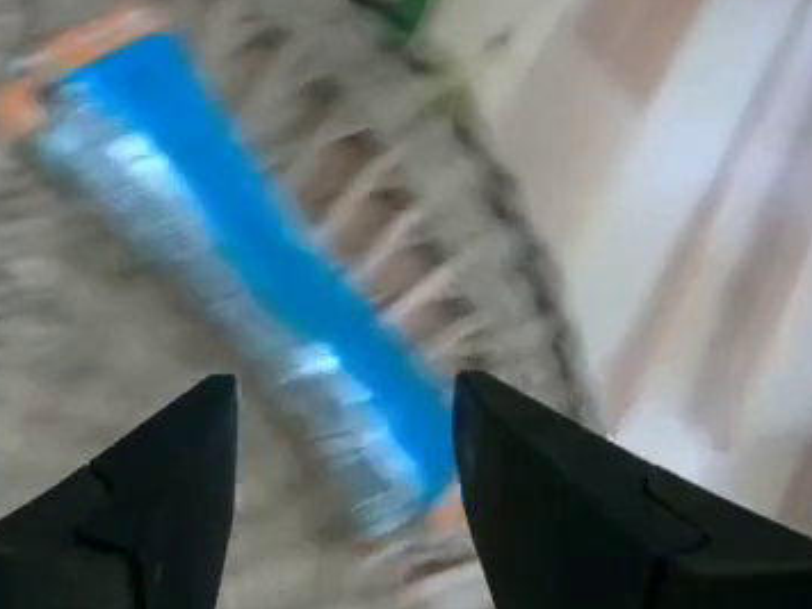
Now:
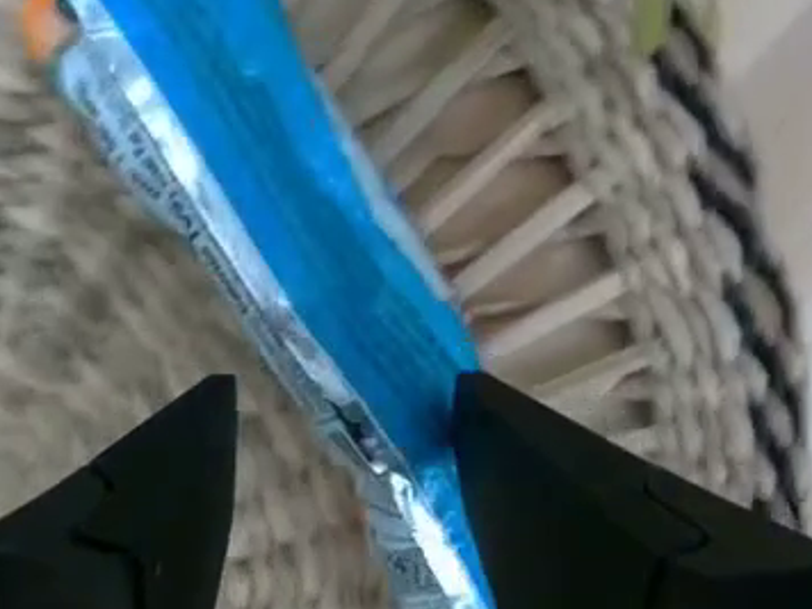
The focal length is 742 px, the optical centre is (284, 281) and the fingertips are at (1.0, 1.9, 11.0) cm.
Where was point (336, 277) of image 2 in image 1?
[280, 276]
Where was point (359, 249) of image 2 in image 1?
[288, 261]
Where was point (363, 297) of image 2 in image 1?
[299, 289]
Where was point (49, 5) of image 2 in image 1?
[27, 100]
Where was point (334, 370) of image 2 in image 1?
[290, 341]
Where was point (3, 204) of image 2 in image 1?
[2, 259]
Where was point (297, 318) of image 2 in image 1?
[260, 307]
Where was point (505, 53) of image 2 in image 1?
[343, 123]
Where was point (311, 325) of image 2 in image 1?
[270, 311]
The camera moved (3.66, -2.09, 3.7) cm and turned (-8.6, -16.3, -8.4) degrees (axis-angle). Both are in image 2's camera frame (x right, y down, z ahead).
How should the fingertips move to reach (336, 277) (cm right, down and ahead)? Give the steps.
In image 1: (280, 276)
Lens distortion: small
Corrected for the turn = (280, 276) rotated by (8.6, 16.3, 8.4) degrees = (507, 176)
Disparity in x = 507 − 336 = 171 px
Pixels from centre = 507 − 284 = 223 px
Depth = (focal length × move right − pixels from centre × move ahead) ÷ disparity = (742 × 3.66 − 223 × 3.7) ÷ 171 = (2715.72 − 825.1) ÷ 171 = 1890.62 ÷ 171 = 11.1 cm
Right of the camera = (x − centre x) × depth ÷ focal length = (336 − 284) × 11.1 ÷ 742 = 0.8 cm
Down from the camera = (y − centre y) × depth ÷ focal length = (277 − 281) × 11.1 ÷ 742 = -0.1 cm
Offset = (right, down, depth) − fingertips = (0.8, -0.1, 11.1) − (1.0, 1.9, 11.0) = (-0.2, -2.0, 0.1) cm
If I closed now, would that point be between the fingertips? no
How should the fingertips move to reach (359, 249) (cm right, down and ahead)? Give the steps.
In image 1: (288, 261)
Lens distortion: small
Corrected for the turn = (288, 261) rotated by (8.6, 16.3, 8.4) degrees = (518, 162)
Disparity in x = 518 − 359 = 159 px
Pixels from centre = 518 − 284 = 234 px
Depth = (focal length × move right − pixels from centre × move ahead) ÷ disparity = (742 × 3.66 − 234 × 3.7) ÷ 159 = (2715.72 − 865.8) ÷ 159 = 1849.92 ÷ 159 = 11.6 cm
Right of the camera = (x − centre x) × depth ÷ focal length = (359 − 284) × 11.6 ÷ 742 = 1.2 cm
Down from the camera = (y − centre y) × depth ÷ focal length = (249 − 281) × 11.6 ÷ 742 = -0.5 cm
Offset = (right, down, depth) − fingertips = (1.2, -0.5, 11.6) − (1.0, 1.9, 11.0) = (0.2, -2.4, 0.6) cm
If I closed now, would that point be between the fingertips? no
